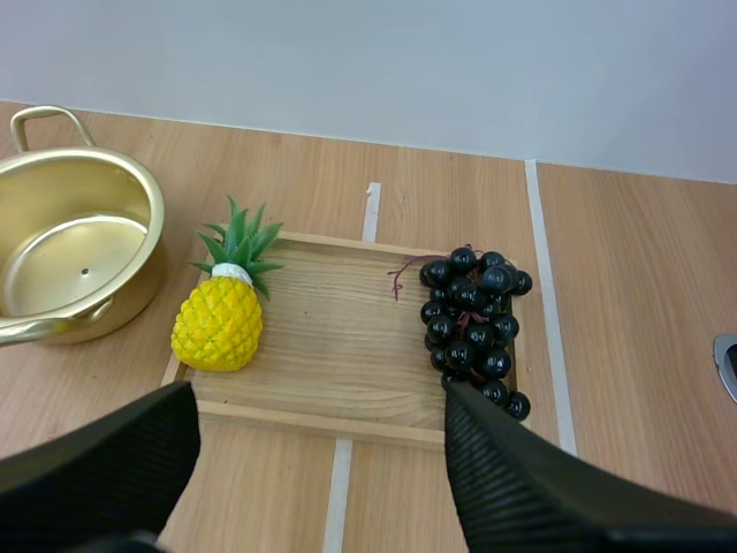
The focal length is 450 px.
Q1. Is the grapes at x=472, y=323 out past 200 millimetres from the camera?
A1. yes

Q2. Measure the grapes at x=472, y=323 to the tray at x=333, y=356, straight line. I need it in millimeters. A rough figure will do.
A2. 108 millimetres

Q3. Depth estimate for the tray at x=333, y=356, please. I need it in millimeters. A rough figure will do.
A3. 345 millimetres

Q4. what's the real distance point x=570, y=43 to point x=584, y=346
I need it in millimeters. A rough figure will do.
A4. 254 millimetres

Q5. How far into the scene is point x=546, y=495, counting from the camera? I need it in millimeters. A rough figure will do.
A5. 63 millimetres

